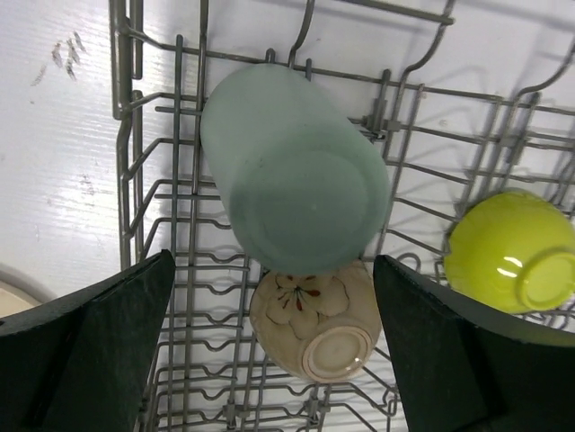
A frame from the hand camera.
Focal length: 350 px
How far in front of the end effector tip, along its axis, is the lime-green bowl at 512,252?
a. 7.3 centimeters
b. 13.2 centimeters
a.
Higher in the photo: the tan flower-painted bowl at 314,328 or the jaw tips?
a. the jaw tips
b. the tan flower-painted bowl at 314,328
a.
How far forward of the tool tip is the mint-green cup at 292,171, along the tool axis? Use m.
0.007 meters
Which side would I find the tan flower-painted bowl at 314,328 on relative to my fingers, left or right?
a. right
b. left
a.
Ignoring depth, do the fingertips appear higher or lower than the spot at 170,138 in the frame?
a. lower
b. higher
a.
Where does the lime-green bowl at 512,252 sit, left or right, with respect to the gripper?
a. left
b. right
b.
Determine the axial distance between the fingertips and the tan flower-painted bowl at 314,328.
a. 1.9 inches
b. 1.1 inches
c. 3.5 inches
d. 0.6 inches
d.
